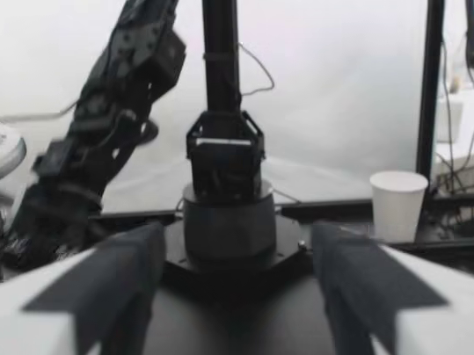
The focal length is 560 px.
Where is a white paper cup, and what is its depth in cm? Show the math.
Pixel: (399, 191)
Endpoints: (399, 171), (399, 242)
Apparent size = 242 − 171 = 71 px
Physical size ≈ 10.1 cm
Depth = focal length × physical size / apparent size = 560 × 10.1 / 71 = 79.7 cm
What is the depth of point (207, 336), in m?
0.576
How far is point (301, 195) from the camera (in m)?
0.921
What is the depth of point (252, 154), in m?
0.656
